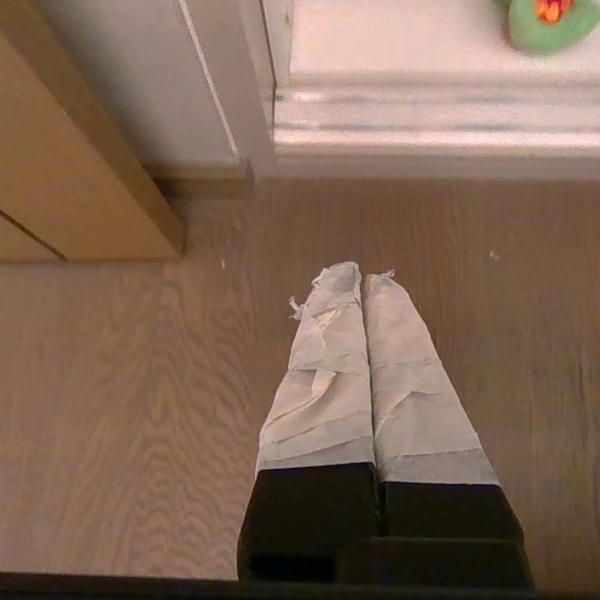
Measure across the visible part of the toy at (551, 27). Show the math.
True size ≈ 9.8 cm
Opposite edges: (508, 27), (594, 27)
Size in pixels = 594 - 508 = 86 px
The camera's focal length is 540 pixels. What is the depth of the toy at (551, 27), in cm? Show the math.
Distance from the camera = focal length × true size / size in pixels = 540 × 9.8 / 86 = 61.5 cm
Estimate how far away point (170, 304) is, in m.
0.682
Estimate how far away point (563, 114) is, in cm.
64.7
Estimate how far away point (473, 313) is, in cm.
66.0
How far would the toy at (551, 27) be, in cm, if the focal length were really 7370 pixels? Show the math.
Distance from the camera = focal length × true size / size in pixels = 7370 × 9.8 / 86 = 839.8 cm
